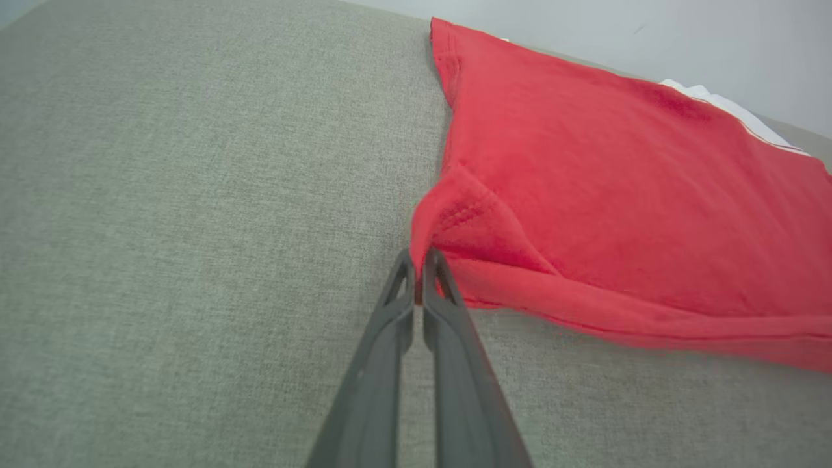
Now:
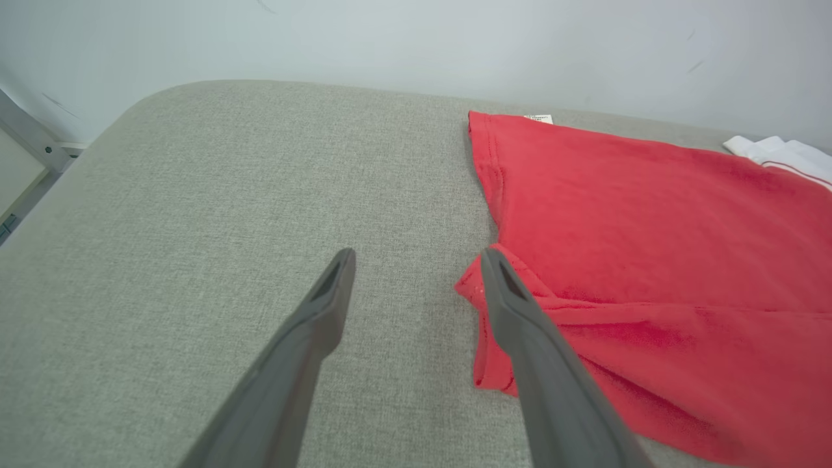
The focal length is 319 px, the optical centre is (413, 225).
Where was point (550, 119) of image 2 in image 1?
[506, 40]
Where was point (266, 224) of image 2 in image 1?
[218, 86]
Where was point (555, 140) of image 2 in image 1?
[509, 54]
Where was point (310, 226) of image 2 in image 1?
[266, 91]
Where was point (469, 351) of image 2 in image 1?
[419, 200]
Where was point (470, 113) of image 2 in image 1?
[433, 20]
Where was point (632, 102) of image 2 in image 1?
[582, 59]
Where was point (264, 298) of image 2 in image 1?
[214, 145]
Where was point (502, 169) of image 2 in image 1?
[459, 60]
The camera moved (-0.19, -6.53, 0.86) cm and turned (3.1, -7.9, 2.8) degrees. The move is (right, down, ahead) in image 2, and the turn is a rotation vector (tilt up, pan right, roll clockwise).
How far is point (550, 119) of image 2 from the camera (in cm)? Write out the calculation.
Match in image 1: (506, 40)
Lens distortion: small
Corrected for the turn = (506, 40) rotated by (-3.1, 7.9, -2.8) degrees = (543, 49)
Shift in y = 49 - 119 = -70 px
Pixels from centre = 49 - 225 = -176 px
Depth = (focal length * move down - pixels from centre * move ahead) / shift = (319 * (-6.53) - (-176) * 0.86) / (-70) = (-2083.07 - (-151.36)) / (-70) = -1931.71 / (-70) = 27.6 cm
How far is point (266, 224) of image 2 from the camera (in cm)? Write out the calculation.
Match in image 1: (218, 86)
Lens distortion: small
Corrected for the turn = (218, 86) rotated by (-3.1, 7.9, -2.8) degrees = (272, 123)
Shift in y = 123 - 224 = -101 px
Pixels from centre = 123 - 225 = -102 px
Depth = (focal length * move down - pixels from centre * move ahead) / shift = (319 * (-6.53) - (-102) * 0.86) / (-101) = (-2083.07 - (-87.72)) / (-101) = -1995.35 / (-101) = 19.8 cm
